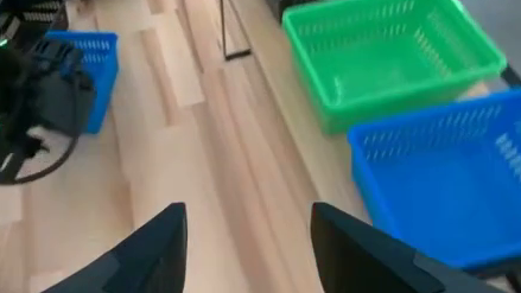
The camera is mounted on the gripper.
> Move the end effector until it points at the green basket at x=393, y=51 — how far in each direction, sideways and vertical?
Right 16.8 cm and up 1.3 cm.
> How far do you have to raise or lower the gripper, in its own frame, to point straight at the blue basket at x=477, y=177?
Down 7.3 cm.
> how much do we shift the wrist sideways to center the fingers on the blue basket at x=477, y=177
Right 19.9 cm.
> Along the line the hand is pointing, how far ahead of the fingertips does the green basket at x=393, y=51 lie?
30.9 cm.
